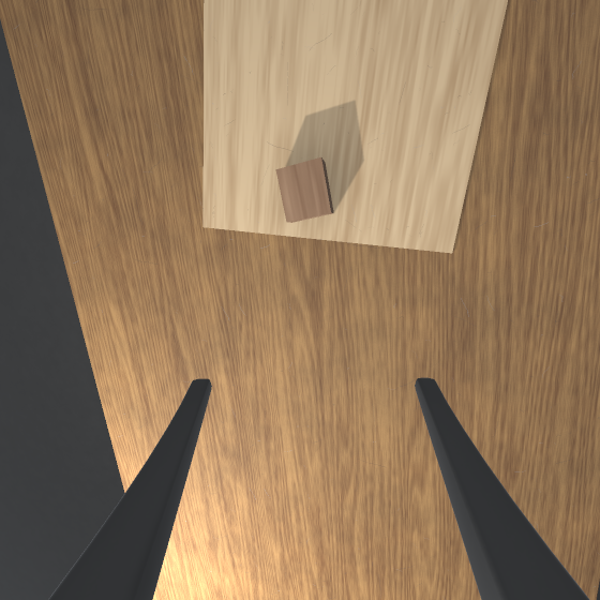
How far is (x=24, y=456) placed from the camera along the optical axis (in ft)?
5.25

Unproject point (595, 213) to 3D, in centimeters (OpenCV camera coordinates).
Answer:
(21.9, -6.4, 22.4)

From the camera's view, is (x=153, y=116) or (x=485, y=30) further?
(x=153, y=116)

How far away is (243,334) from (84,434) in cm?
162.2

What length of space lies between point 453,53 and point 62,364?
67.98 inches

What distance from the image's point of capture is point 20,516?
5.707 ft

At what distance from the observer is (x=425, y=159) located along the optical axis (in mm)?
238

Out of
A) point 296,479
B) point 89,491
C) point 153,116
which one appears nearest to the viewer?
point 153,116

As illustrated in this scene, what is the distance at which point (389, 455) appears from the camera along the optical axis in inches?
12.21

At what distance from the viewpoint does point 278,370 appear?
316 millimetres

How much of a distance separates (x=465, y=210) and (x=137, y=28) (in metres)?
0.32

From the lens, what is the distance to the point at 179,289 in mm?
319

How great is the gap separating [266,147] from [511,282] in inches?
9.27

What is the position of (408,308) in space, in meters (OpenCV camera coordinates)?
(0.098, 0.007, 0.270)

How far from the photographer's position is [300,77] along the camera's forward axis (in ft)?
0.80

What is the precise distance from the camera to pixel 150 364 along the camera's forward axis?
1.155 feet

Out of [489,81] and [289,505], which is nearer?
[489,81]
